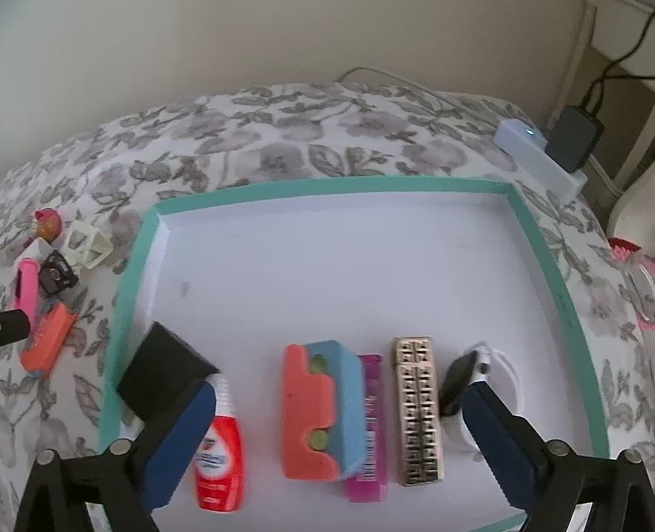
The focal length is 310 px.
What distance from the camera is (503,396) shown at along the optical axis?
14.0 centimetres

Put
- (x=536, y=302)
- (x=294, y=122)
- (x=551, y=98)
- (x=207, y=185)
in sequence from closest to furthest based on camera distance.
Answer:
1. (x=536, y=302)
2. (x=207, y=185)
3. (x=294, y=122)
4. (x=551, y=98)

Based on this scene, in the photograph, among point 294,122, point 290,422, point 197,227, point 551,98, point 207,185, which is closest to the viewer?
point 290,422

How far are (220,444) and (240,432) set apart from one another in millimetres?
22

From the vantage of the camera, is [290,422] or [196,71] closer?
[290,422]

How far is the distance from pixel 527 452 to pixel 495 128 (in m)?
0.387

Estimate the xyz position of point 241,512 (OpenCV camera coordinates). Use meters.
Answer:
(-0.048, 0.131, 0.122)

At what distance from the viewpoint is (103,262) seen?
0.737 ft

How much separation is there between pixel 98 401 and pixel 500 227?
13.29 inches

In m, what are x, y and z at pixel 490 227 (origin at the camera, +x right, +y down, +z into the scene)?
(0.132, -0.034, 0.225)

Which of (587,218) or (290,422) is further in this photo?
(587,218)

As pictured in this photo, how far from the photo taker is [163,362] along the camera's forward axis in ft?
0.466

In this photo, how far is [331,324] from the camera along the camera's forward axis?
0.602ft

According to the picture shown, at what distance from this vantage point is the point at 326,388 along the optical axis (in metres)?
0.137

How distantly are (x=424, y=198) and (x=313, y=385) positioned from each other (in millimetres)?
164

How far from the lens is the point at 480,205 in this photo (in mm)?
232

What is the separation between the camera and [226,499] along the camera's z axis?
11.3 cm

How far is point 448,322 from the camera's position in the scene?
181 millimetres

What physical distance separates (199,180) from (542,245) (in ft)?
0.983

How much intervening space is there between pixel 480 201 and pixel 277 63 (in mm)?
357

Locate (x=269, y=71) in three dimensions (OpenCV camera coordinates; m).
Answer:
(-0.089, -0.298, 0.395)

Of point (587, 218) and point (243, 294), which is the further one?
point (587, 218)

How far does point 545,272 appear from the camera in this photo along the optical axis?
18.3 cm
